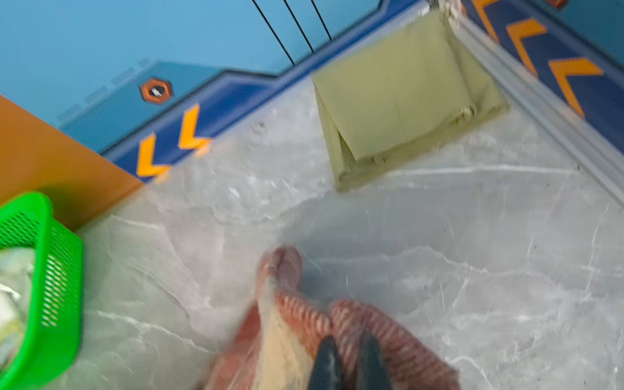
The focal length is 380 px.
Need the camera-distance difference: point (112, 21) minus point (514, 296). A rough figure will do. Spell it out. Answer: eleven centimetres
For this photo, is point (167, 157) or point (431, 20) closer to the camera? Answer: point (431, 20)
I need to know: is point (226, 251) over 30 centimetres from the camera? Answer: yes
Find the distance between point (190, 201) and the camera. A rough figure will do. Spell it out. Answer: sixty-one centimetres
